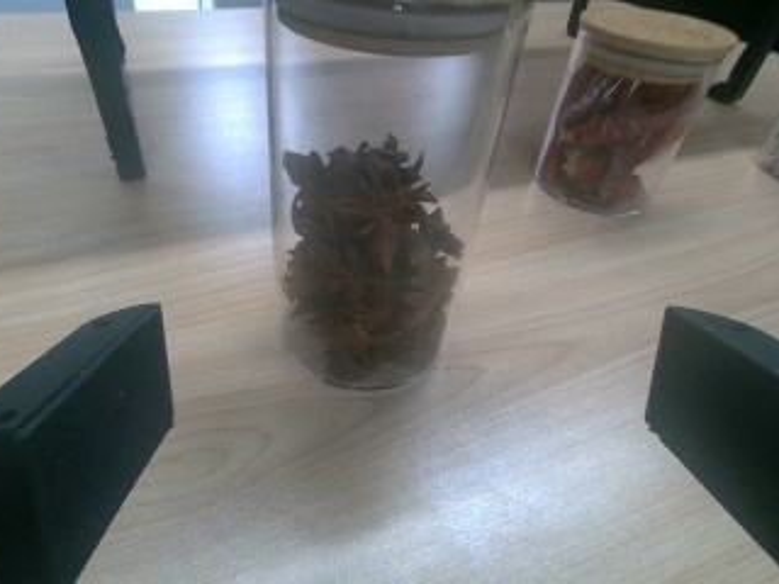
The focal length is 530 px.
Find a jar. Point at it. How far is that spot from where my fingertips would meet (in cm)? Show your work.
Where the fingertips would meet: at (407, 328), depth ≈ 11.4 cm
Jar: at (648, 54), depth ≈ 22.6 cm
Ahead = object depth − fingertip depth = 22.6 − 11.4 = 11.2 cm
Right of the fingertips ≈ 11.4 cm
Down from the fingertips ≈ -11.1 cm
Straight-line distance = √(ahead² + right² + down²) = √(11.2² + 11.4² + (-11.1)²) = 19.5 cm
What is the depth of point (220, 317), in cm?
19.8
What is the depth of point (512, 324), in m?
0.206
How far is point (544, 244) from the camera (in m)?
0.252
